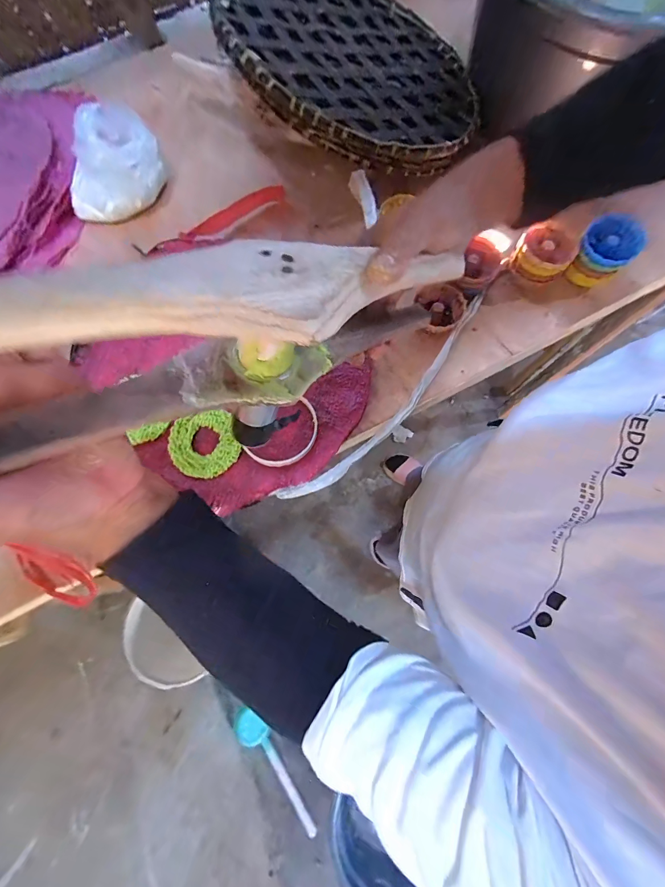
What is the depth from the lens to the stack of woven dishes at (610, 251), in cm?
41.5
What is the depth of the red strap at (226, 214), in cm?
45.1
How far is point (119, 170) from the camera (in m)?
0.399
